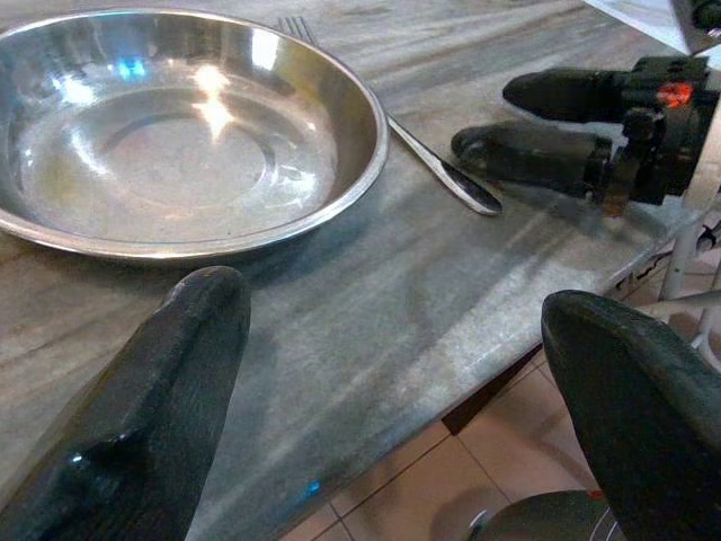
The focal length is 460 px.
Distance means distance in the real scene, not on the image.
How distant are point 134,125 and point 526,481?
896 millimetres

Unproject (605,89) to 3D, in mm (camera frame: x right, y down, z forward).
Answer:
(127, -95, 242)

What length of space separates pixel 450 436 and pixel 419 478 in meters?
0.100

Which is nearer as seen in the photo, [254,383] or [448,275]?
[254,383]

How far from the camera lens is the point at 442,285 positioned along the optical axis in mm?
174

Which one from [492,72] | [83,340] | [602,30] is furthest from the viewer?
[602,30]

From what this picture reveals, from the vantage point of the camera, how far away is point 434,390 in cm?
14.6

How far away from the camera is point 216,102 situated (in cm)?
20.7

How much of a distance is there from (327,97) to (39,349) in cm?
15.1

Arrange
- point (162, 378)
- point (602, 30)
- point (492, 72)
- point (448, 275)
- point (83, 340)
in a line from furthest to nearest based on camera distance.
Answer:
point (602, 30), point (492, 72), point (448, 275), point (83, 340), point (162, 378)

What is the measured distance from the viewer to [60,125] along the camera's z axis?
0.172 metres

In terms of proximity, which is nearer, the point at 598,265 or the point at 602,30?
the point at 598,265

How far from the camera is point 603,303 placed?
8.4cm

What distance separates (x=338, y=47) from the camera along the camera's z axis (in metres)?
0.277

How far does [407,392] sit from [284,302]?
50mm

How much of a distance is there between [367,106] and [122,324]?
130 millimetres

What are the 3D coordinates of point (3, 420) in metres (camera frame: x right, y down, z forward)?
(-0.091, 0.038, 0.115)

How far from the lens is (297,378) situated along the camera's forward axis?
5.43 inches

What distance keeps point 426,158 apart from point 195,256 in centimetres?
13.1

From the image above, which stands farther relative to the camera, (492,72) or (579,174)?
(492,72)

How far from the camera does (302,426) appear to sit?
5.09 inches

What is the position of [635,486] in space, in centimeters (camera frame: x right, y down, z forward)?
(4.1, 3.3, 6.9)

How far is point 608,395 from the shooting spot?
76 millimetres
